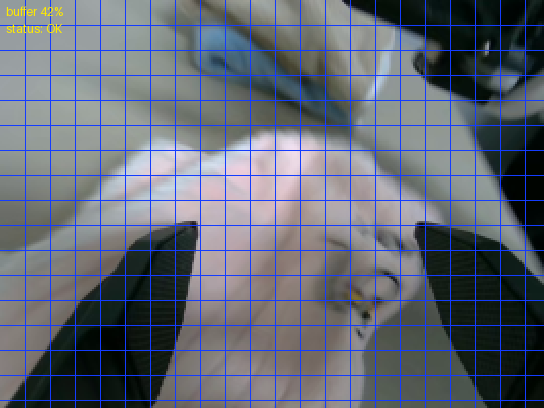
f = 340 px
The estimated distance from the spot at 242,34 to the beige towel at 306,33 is 53mm.
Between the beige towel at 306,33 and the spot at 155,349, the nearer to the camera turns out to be the spot at 155,349.
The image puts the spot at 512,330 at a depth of 64mm.
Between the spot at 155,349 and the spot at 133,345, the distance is 11mm.
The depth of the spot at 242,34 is 276mm.
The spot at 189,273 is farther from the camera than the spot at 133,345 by 35mm.
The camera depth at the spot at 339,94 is 274mm.
